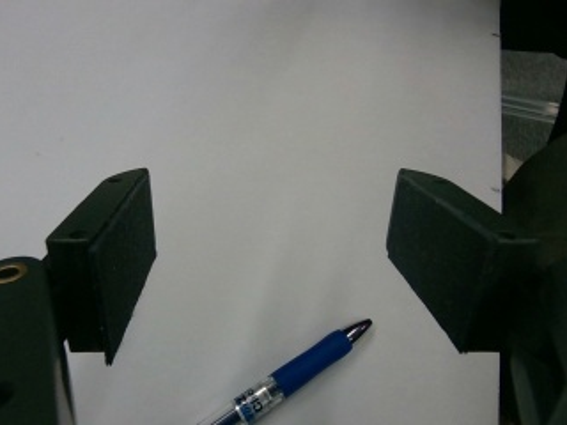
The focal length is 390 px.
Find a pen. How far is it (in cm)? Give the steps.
Location: (254, 402)
Edge pixels: (281, 366), (297, 390)
Apparent size = √((297 − 281)² + (390 − 366)²) = 29 px
True size ≈ 1.2 cm
Depth = focal length × true size ÷ apparent size = 390 × 1.2 ÷ 29 = 16.1 cm
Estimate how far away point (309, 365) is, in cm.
17.3
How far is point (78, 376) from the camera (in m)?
0.185
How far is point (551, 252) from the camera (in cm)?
21.4
